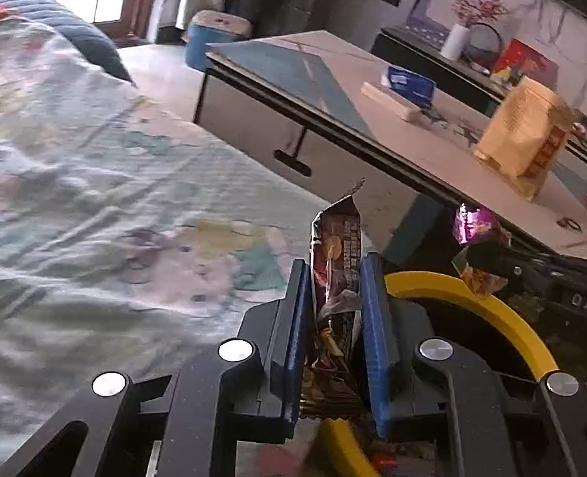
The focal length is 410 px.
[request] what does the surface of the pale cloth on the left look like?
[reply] it's whitish and wrinkled, with faded, blotchy patches of color.
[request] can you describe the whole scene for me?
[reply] a black gripper is holding a crinkly dark wrapper near a pale, wrinkled cloth covering. a round dark container with a yellow rim sits at the lower right, and there's another surface with a few assorted items on it in the background.
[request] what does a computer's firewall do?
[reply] filters network traffic
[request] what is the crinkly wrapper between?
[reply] the two black gripper fingers
[request] Determine whether the yellow-rimmed bin at column 517, row 332 is positioned farther from the camera than the point at column 523, row 135. Yes or no?
[reply] No
[request] Identify whichever of the dark brown snack wrapper at column 335, row 265 and the surface at column 207, row 383 lies farther from the camera. Answer in a sentence.
[reply] In this photo, of the dark brown snack wrapper at column 335, row 265 and the surface at column 207, row 383, the more distant one is the dark brown snack wrapper at column 335, row 265.
